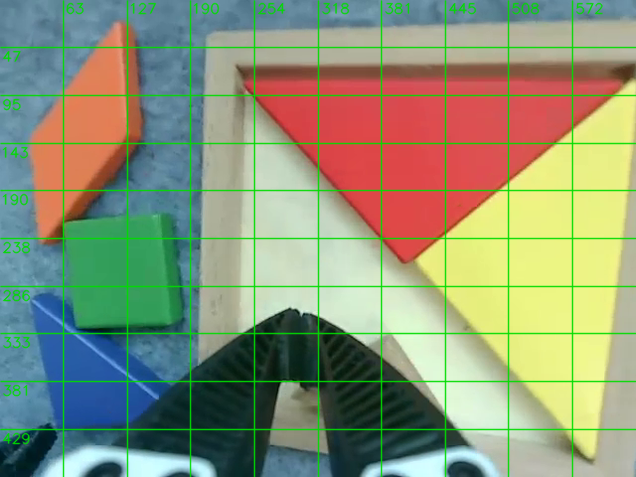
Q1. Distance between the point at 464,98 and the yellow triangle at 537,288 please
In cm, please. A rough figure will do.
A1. 5

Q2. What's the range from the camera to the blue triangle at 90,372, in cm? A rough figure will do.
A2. 14

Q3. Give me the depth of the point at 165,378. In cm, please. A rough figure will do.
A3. 15

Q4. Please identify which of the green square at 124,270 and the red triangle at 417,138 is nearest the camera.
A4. red triangle

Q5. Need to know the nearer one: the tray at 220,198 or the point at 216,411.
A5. point at 216,411

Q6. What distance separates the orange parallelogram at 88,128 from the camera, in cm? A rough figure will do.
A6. 14

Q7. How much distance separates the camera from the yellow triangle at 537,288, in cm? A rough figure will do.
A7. 11

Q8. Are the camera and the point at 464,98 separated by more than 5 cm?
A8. Yes.

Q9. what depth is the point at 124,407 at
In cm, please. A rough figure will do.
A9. 14

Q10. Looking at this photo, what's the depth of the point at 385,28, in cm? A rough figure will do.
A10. 12

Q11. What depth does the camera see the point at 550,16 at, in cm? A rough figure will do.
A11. 12

